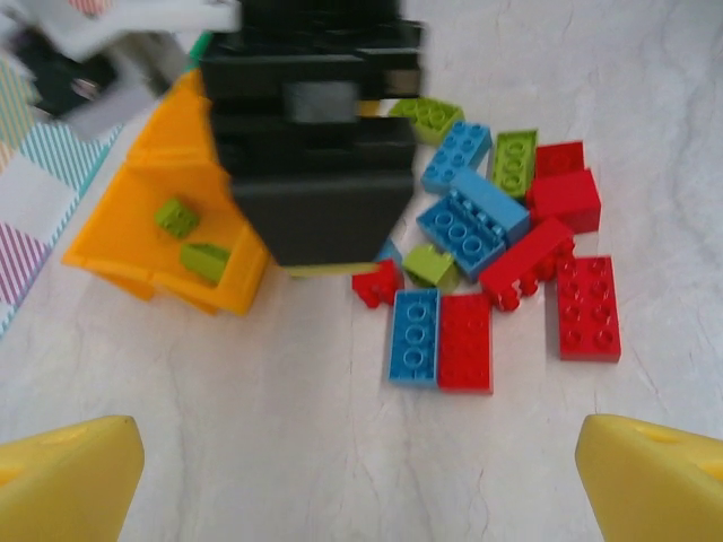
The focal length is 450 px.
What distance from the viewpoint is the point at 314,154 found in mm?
134

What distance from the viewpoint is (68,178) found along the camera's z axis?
614mm

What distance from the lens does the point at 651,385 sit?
25.0cm

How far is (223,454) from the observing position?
333 millimetres

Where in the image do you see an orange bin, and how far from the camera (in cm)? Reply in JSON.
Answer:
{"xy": [159, 169], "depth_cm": 41.6}

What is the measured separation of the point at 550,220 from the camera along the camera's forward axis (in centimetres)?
28.7

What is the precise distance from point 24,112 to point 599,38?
663mm

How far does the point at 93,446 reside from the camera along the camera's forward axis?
3.06 inches

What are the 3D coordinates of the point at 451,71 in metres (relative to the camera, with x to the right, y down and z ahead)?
(0.095, -0.198, 0.435)

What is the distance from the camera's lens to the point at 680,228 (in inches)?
11.17

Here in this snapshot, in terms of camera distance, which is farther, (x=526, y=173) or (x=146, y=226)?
(x=146, y=226)

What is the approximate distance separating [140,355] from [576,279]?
0.375 metres

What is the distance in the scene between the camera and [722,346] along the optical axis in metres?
0.246

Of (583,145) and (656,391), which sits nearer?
(656,391)

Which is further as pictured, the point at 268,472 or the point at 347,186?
the point at 268,472

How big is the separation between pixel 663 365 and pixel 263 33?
269 mm

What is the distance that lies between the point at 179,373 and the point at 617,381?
335 mm

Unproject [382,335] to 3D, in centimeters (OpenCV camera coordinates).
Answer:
(2.0, 4.7, 32.9)
